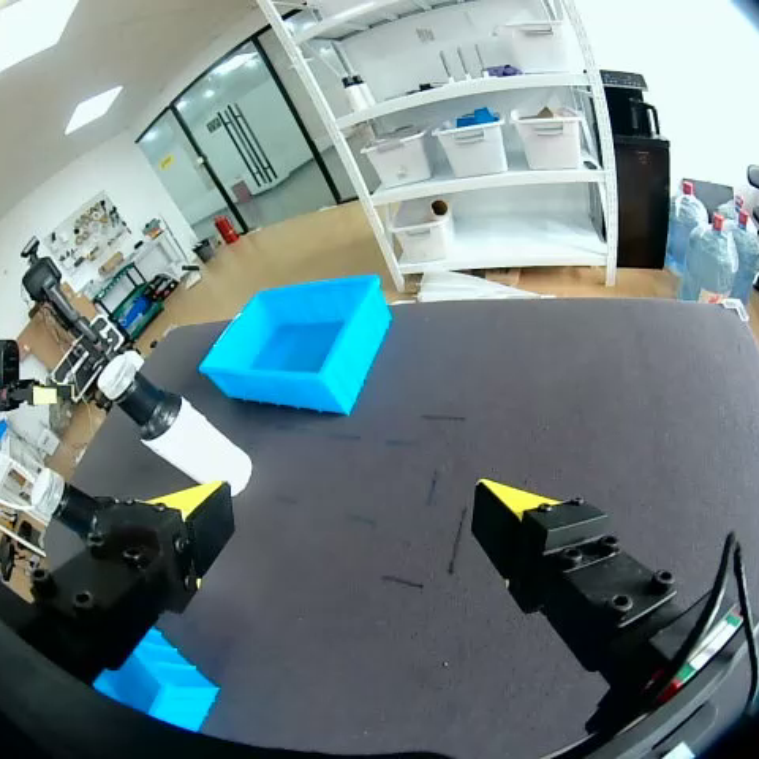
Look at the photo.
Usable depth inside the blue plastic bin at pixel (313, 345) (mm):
68 millimetres
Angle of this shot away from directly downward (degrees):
46 deg
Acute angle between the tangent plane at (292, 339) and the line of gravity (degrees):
87 deg
